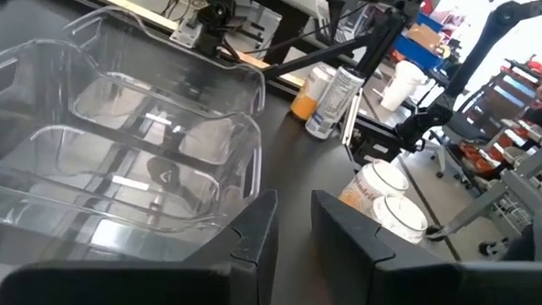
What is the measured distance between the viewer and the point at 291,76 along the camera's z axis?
33.12 inches

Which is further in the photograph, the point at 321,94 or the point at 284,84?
the point at 284,84

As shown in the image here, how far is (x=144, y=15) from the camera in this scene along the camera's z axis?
725 millimetres

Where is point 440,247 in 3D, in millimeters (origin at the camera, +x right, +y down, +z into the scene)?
(1306, 729, 2273)

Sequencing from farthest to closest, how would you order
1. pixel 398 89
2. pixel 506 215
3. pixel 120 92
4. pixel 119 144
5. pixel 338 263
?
pixel 398 89 > pixel 506 215 > pixel 120 92 > pixel 119 144 > pixel 338 263

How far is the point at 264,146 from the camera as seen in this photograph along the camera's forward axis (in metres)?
0.52

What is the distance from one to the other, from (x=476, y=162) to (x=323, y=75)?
373.0 centimetres

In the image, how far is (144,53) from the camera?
0.54m

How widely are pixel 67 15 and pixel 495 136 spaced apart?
13.597ft

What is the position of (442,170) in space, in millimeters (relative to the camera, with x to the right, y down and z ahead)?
(1970, 204, 3383)

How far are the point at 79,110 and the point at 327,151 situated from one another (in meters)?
0.44

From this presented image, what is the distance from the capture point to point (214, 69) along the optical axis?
1.836 feet

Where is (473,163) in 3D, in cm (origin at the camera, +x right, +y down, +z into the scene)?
(242.1, 13.7, 353.1)

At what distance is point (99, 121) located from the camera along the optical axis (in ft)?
1.24

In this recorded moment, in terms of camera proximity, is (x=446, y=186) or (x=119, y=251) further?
(x=446, y=186)

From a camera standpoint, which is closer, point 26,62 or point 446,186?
point 26,62

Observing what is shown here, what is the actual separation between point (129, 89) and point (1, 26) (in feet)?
0.70

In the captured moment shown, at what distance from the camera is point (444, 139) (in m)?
3.84

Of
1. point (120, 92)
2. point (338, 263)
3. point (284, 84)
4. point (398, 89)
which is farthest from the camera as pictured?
point (398, 89)

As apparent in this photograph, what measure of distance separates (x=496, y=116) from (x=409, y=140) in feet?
11.39

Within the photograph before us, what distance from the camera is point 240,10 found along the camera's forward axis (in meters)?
0.63

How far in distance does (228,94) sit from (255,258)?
536 mm

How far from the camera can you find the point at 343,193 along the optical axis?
0.42m
